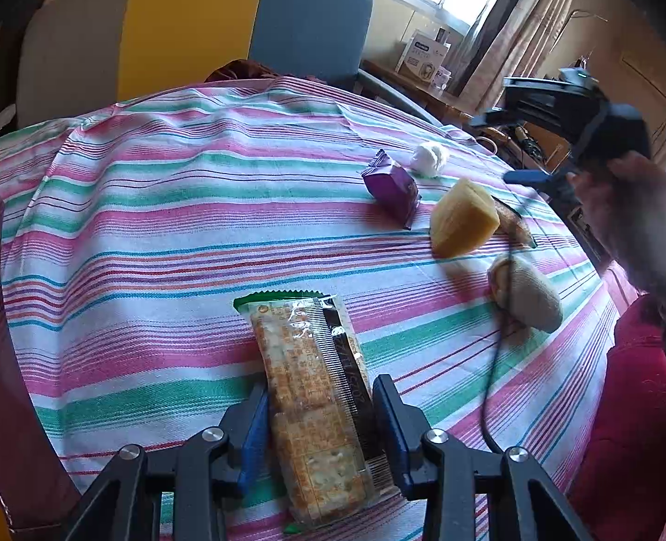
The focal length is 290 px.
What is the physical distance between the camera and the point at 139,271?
128 mm

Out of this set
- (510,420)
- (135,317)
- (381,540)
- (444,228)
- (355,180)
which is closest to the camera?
(381,540)

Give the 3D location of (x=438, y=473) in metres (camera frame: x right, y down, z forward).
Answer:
(0.029, 0.052, 0.057)

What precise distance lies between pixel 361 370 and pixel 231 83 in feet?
1.469

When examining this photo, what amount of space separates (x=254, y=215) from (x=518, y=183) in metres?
0.273

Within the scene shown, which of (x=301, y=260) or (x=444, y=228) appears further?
(x=444, y=228)

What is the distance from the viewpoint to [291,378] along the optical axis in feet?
0.336

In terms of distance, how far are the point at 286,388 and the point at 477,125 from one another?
28.6cm

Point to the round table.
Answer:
(154, 241)

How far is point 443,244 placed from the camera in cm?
22.6

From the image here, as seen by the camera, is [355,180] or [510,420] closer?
[510,420]

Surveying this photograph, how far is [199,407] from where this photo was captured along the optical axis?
0.099 meters

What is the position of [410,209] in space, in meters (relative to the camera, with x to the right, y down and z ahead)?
(0.068, -0.054, 0.241)

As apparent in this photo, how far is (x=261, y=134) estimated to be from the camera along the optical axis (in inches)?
10.56

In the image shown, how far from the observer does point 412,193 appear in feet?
0.784

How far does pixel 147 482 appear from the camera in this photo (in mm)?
50

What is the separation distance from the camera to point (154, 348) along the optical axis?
0.107 metres

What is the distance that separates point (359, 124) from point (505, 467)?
412 millimetres
